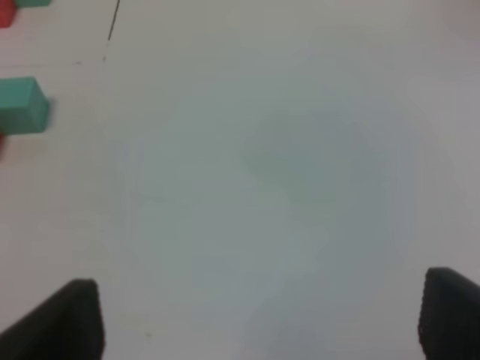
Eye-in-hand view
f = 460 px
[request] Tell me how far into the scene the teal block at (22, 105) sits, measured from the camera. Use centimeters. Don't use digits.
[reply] Forty-four centimetres.
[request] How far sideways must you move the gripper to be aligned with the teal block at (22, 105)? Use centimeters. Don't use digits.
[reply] Twenty centimetres left.
